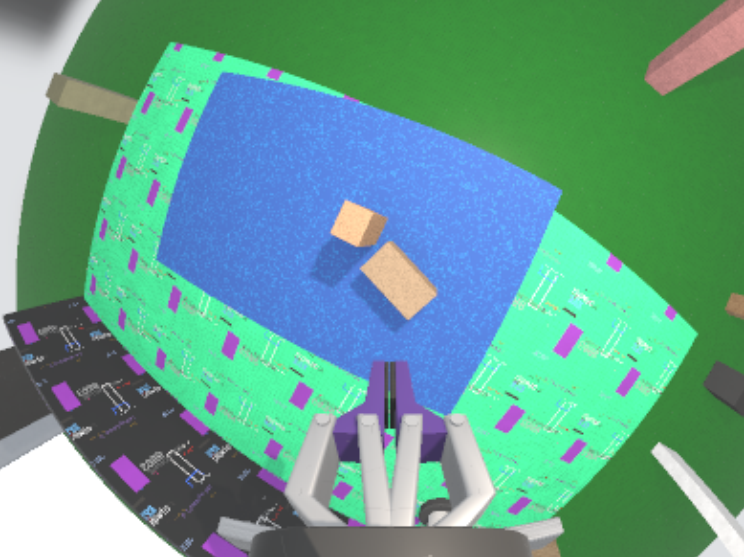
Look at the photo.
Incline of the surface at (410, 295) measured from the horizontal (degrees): 0 deg
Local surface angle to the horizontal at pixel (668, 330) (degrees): 0 deg
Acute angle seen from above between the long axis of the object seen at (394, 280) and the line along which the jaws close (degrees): 46 deg
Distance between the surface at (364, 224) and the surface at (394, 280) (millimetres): 101 mm
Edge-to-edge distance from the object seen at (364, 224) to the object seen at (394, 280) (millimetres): 15 mm
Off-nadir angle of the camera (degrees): 14 deg
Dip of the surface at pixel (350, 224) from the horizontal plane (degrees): 0 deg
